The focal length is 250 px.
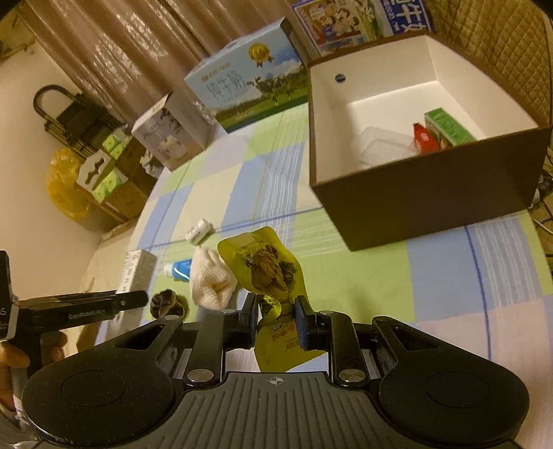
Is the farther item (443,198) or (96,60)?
(96,60)

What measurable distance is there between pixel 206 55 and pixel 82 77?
1114 millimetres

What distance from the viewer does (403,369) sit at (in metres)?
0.056

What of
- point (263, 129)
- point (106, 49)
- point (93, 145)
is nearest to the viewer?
point (263, 129)

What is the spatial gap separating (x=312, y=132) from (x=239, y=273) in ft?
0.643

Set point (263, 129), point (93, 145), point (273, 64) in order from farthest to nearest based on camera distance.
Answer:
point (93, 145) → point (263, 129) → point (273, 64)

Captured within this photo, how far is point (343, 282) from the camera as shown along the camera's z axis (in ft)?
0.923

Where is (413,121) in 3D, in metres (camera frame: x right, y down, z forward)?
(0.227, -0.195, 0.352)

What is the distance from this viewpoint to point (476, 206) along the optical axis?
0.206 meters

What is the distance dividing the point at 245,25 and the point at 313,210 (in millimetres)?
1372

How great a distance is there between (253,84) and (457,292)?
0.569 m

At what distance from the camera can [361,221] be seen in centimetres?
24.9

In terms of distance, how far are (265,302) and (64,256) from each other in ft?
6.211

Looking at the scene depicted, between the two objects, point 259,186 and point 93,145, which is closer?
point 259,186

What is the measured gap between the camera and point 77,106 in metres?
1.369

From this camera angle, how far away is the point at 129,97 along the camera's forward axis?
1472 millimetres

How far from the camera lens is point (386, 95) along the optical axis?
41.8 cm

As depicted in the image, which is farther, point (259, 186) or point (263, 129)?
point (263, 129)

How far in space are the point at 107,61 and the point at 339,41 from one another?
5.570ft

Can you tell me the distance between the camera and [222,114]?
1.986 ft

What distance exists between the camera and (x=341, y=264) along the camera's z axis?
0.294m

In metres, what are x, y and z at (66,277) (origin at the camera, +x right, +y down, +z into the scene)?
(-1.439, 0.263, 1.334)

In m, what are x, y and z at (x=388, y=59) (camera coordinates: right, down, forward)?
(0.208, -0.335, 0.363)
